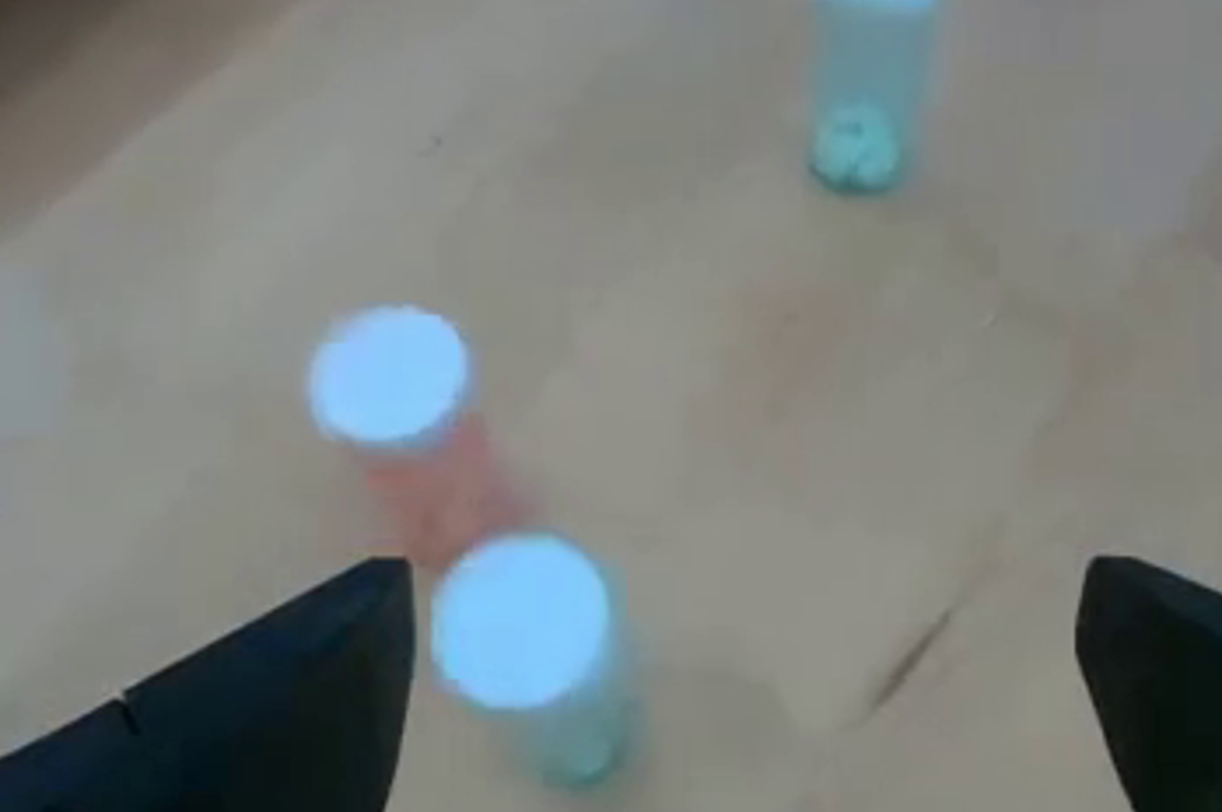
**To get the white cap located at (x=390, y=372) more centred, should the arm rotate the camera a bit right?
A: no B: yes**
A

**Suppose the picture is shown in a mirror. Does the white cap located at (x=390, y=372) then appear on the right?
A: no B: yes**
B

